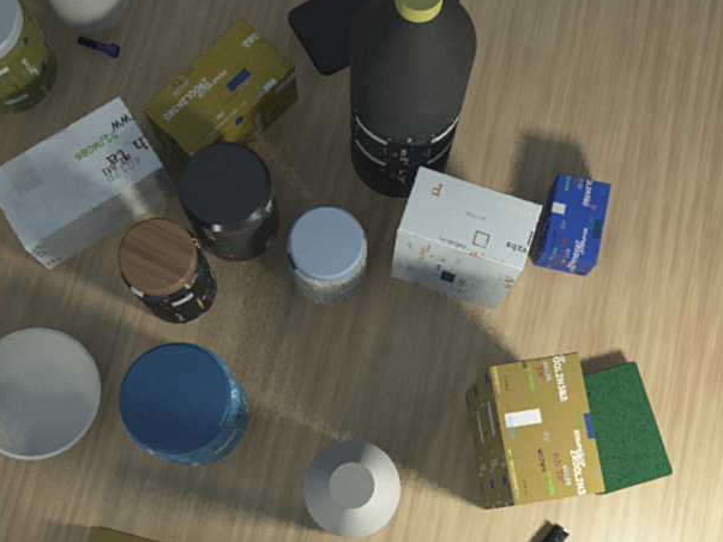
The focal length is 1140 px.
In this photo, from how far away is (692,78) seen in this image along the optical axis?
1030mm

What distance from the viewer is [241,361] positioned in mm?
970

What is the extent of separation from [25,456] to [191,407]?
0.573 ft

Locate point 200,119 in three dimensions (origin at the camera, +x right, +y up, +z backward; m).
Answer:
(-0.132, 0.125, -0.937)

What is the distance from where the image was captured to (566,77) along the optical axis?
1029 millimetres

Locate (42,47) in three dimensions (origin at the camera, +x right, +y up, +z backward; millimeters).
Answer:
(-272, 191, -972)

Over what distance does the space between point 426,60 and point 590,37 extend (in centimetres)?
34.1

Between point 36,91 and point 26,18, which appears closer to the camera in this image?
point 26,18

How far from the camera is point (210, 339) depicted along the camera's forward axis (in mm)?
973

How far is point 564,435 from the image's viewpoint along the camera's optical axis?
2.585ft

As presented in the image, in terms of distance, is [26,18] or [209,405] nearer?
[209,405]

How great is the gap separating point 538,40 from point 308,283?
0.33 m

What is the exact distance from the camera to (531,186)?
1.01 meters

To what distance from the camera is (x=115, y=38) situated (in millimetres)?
1034

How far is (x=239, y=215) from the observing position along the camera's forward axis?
0.88 meters

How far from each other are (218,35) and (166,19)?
0.166 ft
